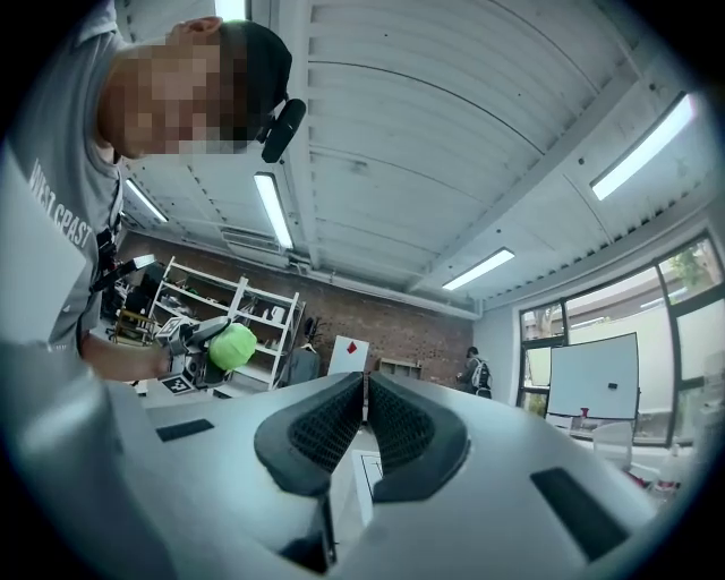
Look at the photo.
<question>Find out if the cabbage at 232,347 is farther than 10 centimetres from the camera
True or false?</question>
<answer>true</answer>
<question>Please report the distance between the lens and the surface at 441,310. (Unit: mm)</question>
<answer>approximately 3543 millimetres</answer>
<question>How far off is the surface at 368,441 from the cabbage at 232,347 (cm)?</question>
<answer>approximately 286.5 centimetres</answer>
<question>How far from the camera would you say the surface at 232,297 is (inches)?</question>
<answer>approximately 117.5 inches</answer>
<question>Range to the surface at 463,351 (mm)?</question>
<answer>approximately 3470 millimetres</answer>
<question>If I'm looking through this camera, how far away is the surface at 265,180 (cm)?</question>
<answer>approximately 127.1 centimetres</answer>
